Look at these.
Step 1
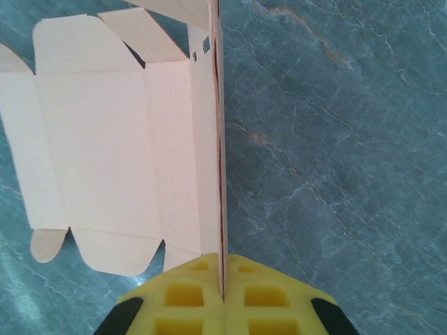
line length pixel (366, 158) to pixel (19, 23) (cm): 34.3
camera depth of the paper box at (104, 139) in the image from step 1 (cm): 22.7
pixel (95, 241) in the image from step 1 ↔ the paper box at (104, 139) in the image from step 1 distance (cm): 9.9
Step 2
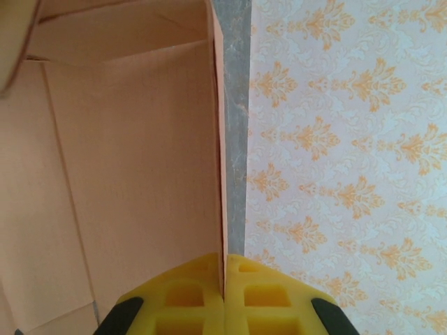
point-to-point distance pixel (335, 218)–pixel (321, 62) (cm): 21.0
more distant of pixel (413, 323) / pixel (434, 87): pixel (413, 323)
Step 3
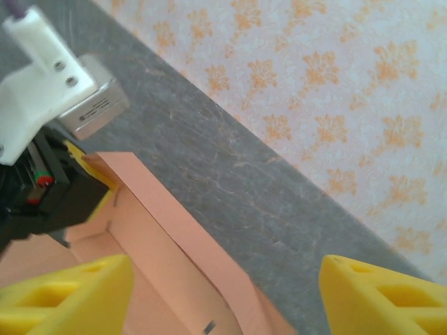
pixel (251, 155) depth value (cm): 47.0
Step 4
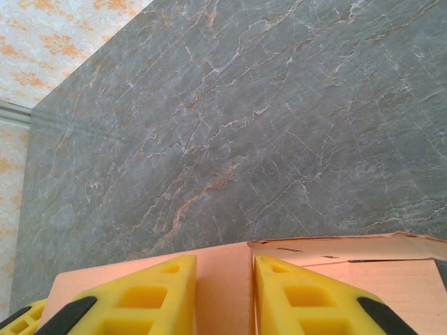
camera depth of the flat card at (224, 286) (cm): 8.6
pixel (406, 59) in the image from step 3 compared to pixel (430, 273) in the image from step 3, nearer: pixel (406, 59) in the image from step 3
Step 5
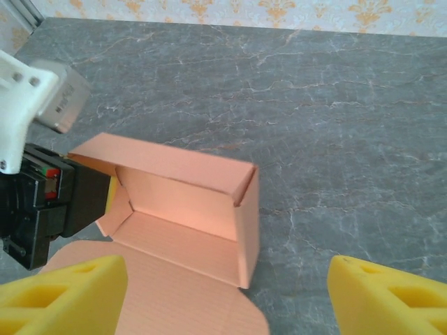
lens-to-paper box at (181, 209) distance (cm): 26.0
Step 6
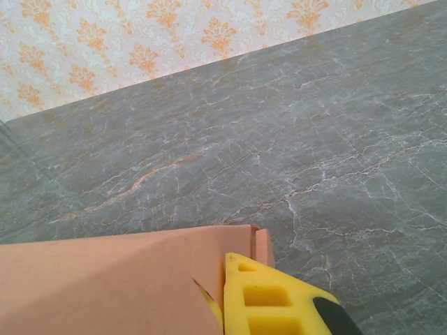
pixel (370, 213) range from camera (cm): 17.8
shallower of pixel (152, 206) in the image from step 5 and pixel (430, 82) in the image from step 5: pixel (152, 206) in the image from step 5
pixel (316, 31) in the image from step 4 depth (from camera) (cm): 19.6
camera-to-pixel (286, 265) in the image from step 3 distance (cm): 36.7
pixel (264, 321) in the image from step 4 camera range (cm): 6.9
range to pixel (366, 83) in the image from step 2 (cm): 32.4
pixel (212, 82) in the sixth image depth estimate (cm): 40.8
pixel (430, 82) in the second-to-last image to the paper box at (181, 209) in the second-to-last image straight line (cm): 37.8
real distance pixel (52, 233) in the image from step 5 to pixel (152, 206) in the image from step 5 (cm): 10.6
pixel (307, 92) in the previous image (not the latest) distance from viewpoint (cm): 39.7
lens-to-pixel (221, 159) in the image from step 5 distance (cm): 19.4
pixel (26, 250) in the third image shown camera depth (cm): 25.9
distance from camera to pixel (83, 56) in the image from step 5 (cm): 52.1
